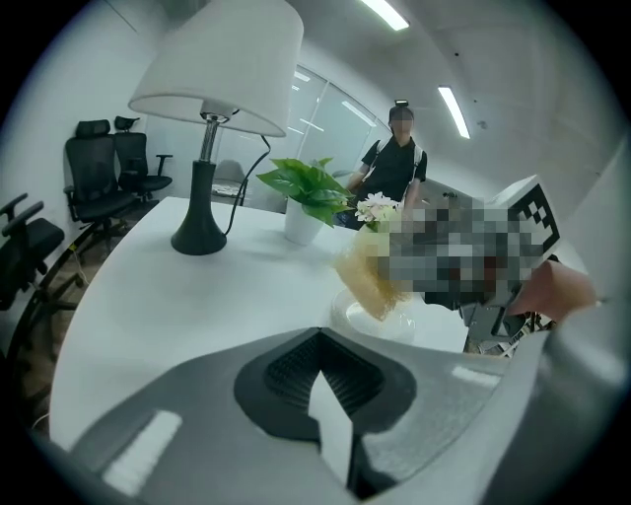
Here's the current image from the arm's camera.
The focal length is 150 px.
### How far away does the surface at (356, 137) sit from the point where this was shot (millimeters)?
approx. 2061 mm

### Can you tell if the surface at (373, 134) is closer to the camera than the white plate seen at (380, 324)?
no

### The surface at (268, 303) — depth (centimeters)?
approx. 18.3 cm

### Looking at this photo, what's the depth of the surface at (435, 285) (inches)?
approx. 4.6 in

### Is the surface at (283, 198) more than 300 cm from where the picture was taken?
no

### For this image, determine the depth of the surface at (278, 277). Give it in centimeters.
approx. 23.1 cm

